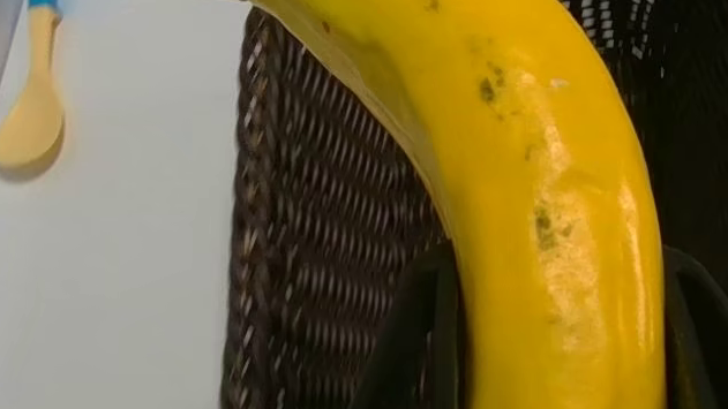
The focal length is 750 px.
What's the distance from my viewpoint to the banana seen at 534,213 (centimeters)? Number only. 9.4
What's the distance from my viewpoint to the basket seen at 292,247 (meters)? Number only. 0.312
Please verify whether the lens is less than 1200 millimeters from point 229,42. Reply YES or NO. YES.
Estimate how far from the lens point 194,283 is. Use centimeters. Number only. 41.6
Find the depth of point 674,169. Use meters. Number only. 0.344
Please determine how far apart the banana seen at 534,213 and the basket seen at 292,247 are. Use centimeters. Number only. 22.4
